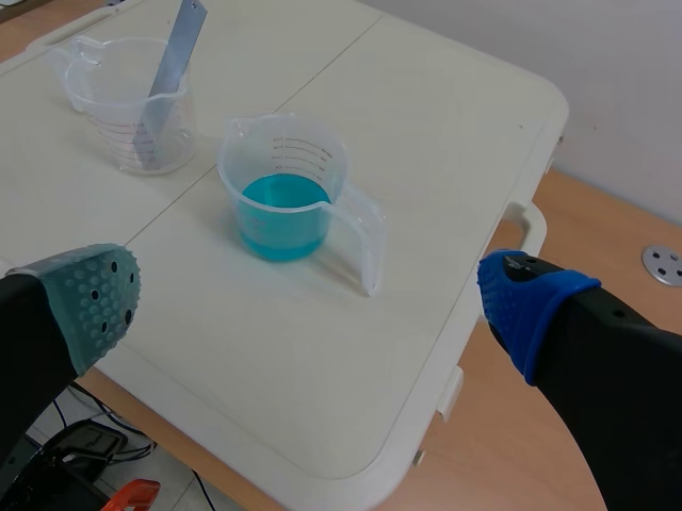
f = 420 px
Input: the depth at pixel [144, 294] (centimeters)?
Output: 32.2
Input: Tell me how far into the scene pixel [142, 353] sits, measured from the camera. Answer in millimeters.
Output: 297
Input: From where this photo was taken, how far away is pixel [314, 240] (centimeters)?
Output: 33.0
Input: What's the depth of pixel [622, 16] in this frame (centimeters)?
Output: 55.7
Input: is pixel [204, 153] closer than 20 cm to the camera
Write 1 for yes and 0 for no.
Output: 0
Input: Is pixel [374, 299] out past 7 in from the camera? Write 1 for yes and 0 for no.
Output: 1
